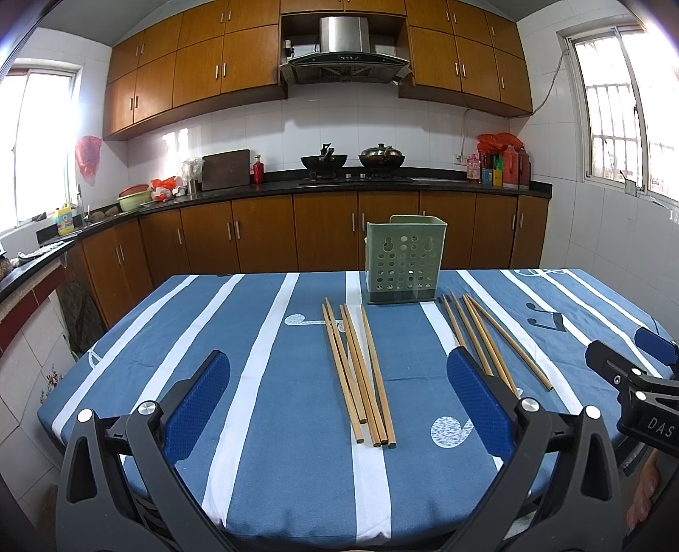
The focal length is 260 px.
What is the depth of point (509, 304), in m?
0.425
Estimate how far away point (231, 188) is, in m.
1.730
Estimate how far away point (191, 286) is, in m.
0.530
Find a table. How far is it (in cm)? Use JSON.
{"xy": [238, 339], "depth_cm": 36.0}
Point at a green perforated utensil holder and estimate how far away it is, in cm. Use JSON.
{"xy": [401, 265], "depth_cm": 42.6}
